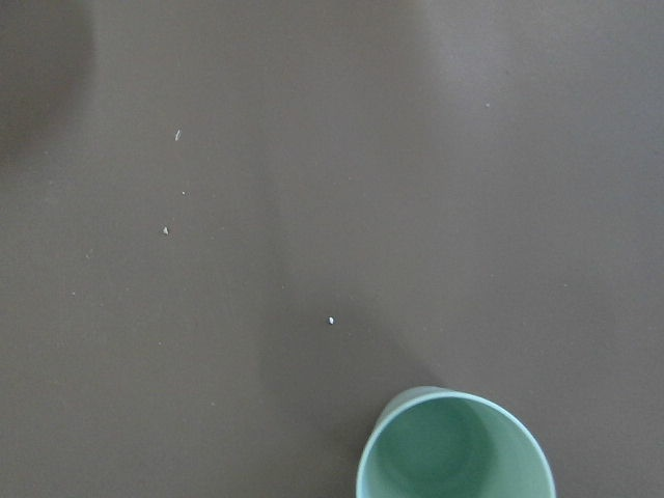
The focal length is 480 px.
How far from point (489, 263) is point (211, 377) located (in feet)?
0.561

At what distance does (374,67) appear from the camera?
292 mm

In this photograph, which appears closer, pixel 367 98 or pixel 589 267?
pixel 589 267

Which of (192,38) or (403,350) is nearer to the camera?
(403,350)

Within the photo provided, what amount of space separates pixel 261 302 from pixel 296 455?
3.43 inches

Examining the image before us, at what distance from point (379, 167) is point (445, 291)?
0.081 meters

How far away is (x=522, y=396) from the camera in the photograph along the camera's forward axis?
262mm

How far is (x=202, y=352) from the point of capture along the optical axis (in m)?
0.278

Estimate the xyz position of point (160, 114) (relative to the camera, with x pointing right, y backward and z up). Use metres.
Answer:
(-0.107, -0.299, 0.085)

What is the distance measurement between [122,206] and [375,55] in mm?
178

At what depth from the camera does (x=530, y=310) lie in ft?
0.878

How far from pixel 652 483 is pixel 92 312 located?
12.76 inches

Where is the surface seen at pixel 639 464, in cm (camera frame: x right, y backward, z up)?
(16.3, -25.4, -11.3)

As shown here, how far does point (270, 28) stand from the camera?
0.300 meters

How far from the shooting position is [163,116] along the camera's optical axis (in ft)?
0.979

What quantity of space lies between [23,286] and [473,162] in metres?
0.279

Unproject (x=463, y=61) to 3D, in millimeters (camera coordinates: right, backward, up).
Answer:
(78, -288, 114)

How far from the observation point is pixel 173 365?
0.279 m

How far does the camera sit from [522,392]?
26.3cm

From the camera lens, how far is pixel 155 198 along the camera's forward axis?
29.2 cm
